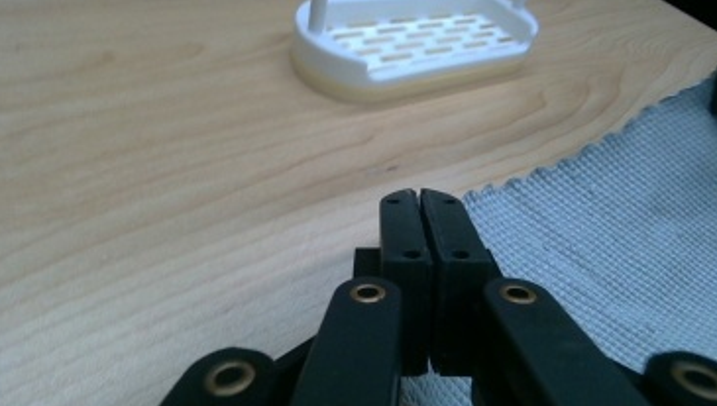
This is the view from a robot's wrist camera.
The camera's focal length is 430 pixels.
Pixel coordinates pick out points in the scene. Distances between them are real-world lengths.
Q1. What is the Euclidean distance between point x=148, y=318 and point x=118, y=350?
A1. roughly 1.1 cm

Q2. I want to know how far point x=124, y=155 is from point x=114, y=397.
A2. roughly 9.2 cm

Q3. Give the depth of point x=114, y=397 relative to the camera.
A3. roughly 11.6 cm

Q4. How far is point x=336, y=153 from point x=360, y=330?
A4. roughly 13.8 cm

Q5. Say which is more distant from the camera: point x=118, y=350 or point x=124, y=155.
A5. point x=124, y=155

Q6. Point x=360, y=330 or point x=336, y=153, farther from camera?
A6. point x=336, y=153

